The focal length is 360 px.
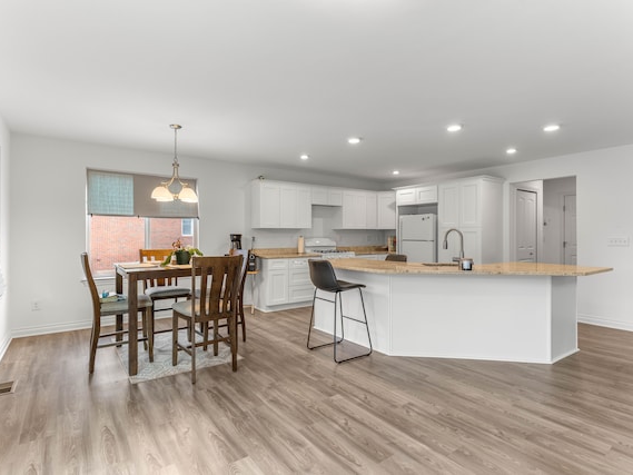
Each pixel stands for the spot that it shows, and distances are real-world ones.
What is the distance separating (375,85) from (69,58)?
2.19 m

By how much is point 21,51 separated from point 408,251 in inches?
234

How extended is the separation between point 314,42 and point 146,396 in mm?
2765

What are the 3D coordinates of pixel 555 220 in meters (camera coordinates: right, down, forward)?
(4.82, -0.34, 7.31)

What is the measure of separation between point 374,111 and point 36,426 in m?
3.59

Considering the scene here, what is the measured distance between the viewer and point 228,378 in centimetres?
304

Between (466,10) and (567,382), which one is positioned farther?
(567,382)

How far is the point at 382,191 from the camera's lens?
7683 millimetres

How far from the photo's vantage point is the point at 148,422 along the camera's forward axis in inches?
91.9

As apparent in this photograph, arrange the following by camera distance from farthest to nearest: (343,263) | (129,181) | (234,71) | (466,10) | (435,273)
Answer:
(129,181) → (343,263) → (435,273) → (234,71) → (466,10)

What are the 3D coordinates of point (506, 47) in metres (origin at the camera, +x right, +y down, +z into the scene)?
(1.20, -1.20, 2.28)

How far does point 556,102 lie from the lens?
3.22 m

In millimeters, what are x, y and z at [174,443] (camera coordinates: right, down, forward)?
(-831, 1201, 2097)

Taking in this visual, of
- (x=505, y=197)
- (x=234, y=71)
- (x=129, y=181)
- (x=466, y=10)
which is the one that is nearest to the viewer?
(x=466, y=10)

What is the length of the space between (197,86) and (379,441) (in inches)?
113

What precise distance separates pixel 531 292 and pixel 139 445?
338 centimetres

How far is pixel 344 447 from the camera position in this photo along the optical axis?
206 centimetres

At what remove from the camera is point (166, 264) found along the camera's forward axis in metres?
3.67

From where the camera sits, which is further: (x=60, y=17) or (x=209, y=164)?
(x=209, y=164)

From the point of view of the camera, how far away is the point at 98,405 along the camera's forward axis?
2560 millimetres

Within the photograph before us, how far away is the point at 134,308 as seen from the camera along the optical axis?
3.15 meters

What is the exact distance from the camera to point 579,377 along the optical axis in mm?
3041
